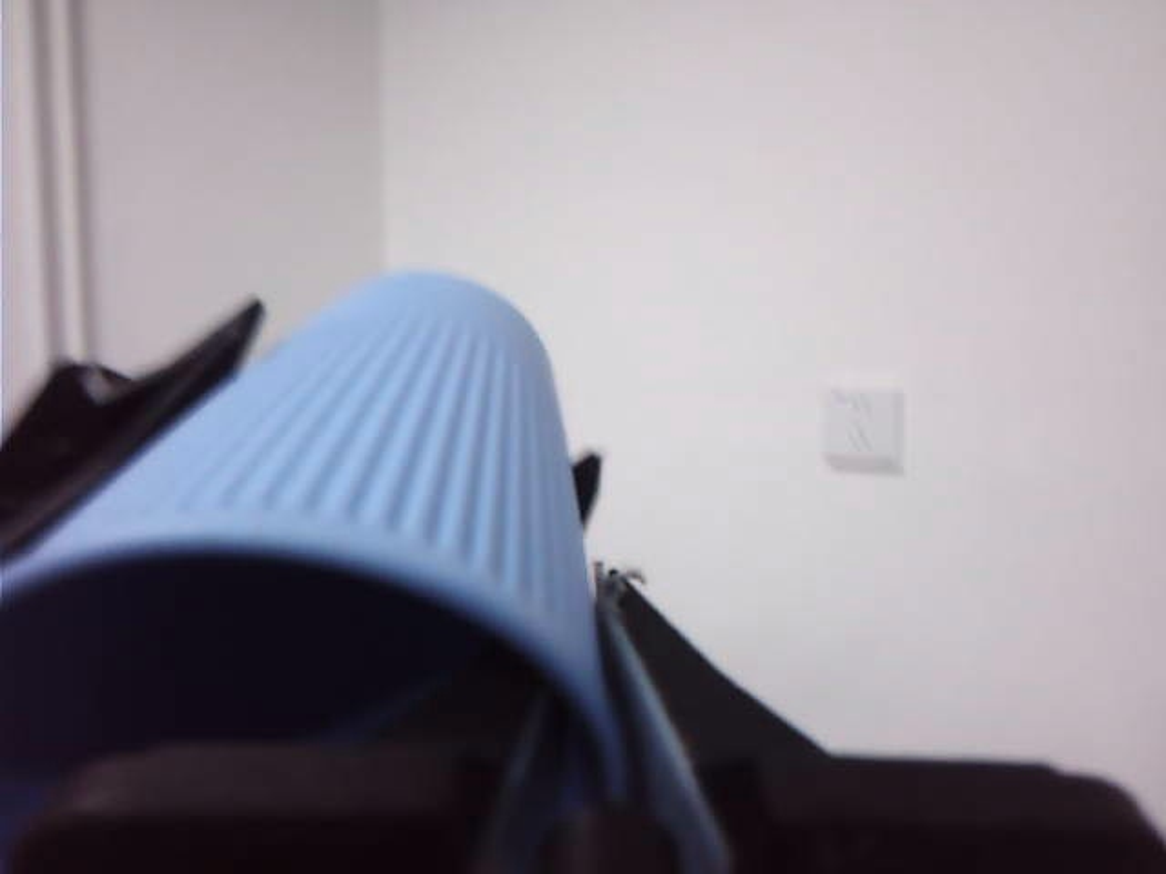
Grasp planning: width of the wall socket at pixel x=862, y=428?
The width across the wall socket at pixel x=862, y=428 works out to 8.5 centimeters.
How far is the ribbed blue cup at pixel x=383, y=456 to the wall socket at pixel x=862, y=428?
distance from the ribbed blue cup at pixel x=383, y=456 to the wall socket at pixel x=862, y=428 is roughly 87.6 centimeters
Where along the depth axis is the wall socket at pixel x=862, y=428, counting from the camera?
The z-distance from the camera to the wall socket at pixel x=862, y=428 is 91.3 centimeters.
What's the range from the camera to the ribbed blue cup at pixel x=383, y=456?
The ribbed blue cup at pixel x=383, y=456 sits 9.7 centimeters from the camera.
